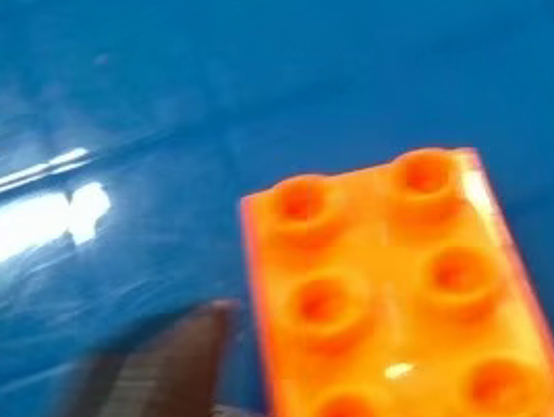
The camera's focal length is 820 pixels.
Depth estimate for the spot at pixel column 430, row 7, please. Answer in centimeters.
14.0
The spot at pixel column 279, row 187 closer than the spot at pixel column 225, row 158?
Yes
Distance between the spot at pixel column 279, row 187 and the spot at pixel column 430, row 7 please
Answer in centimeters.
5.3
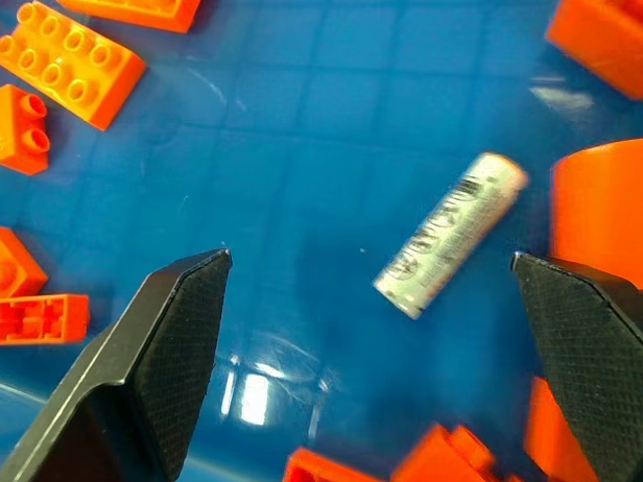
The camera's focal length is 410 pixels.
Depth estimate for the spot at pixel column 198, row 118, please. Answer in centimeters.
16.0
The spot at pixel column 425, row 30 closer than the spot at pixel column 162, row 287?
No
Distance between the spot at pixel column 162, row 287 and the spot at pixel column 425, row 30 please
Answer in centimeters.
12.4
